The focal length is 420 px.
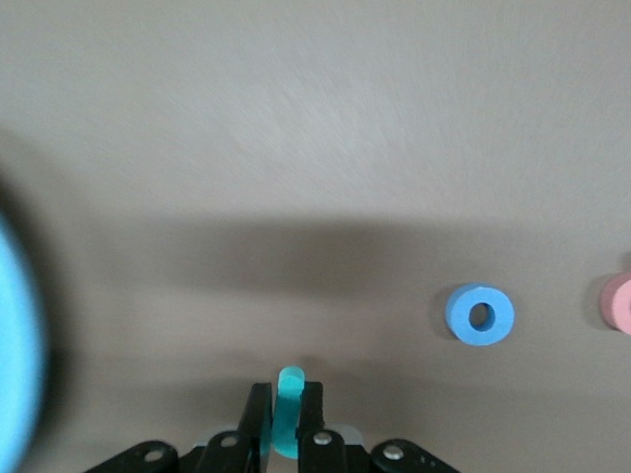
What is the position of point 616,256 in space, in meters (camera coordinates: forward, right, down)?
(0.170, 0.122, 0.008)

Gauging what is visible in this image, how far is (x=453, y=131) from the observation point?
166 mm

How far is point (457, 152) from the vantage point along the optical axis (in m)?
0.167

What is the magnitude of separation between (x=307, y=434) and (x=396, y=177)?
0.329 feet

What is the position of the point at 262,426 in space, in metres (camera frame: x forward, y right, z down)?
(0.130, -0.017, 0.060)

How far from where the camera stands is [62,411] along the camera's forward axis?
0.181m

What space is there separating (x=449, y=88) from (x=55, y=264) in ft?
0.574

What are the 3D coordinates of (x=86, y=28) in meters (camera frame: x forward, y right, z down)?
(0.165, -0.090, -0.081)

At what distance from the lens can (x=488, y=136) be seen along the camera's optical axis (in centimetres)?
16.6

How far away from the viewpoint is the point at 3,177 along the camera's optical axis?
171mm

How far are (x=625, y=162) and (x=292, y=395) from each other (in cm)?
15.6

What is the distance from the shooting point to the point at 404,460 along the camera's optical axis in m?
0.105

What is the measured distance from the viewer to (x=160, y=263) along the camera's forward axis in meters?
0.174

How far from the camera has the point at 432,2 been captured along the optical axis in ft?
0.528

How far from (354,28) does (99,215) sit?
12.6 cm

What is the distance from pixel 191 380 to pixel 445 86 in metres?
0.159

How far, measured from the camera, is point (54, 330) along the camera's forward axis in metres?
0.177

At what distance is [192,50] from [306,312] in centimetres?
11.4
